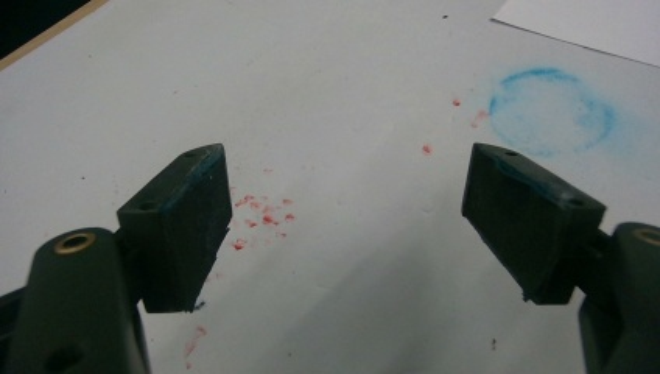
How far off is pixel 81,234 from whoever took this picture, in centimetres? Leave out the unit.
7.2
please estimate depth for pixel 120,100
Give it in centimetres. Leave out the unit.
23.4
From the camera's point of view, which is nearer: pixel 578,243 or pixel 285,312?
pixel 578,243
